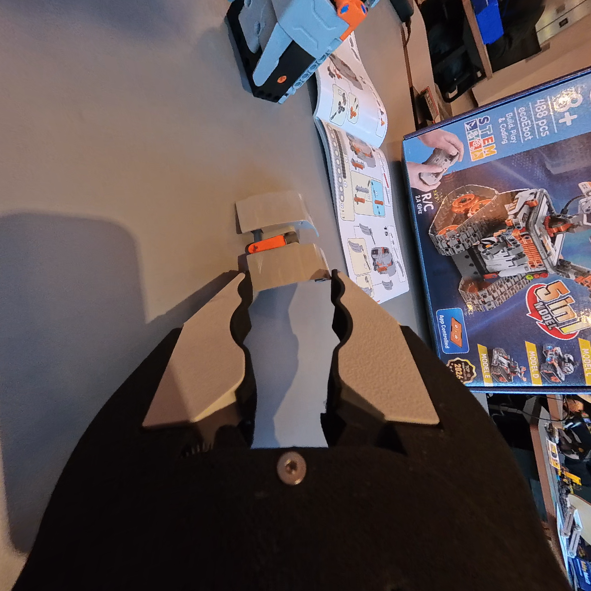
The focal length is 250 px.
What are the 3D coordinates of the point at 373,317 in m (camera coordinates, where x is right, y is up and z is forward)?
(0.030, -0.009, 0.097)

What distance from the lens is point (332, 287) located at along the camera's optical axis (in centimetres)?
12.9

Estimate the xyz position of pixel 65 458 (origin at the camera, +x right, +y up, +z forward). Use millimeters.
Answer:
(-86, -61, 92)

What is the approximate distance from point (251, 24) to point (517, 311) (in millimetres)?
347

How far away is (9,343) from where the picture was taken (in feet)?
0.285

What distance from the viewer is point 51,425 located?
0.091 m

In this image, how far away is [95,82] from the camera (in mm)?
115

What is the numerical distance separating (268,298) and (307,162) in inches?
5.13

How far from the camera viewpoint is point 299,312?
0.604ft

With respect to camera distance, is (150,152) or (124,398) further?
(150,152)

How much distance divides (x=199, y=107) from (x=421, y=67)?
1.987 feet

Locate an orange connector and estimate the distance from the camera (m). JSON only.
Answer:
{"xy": [281, 243], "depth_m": 0.150}

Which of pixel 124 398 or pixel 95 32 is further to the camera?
pixel 95 32

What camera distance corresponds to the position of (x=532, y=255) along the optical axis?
264 mm

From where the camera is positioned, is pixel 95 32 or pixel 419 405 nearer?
pixel 419 405

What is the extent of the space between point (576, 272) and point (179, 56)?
1.267 ft

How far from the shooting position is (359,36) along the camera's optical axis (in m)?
0.324

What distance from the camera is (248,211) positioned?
0.151 meters
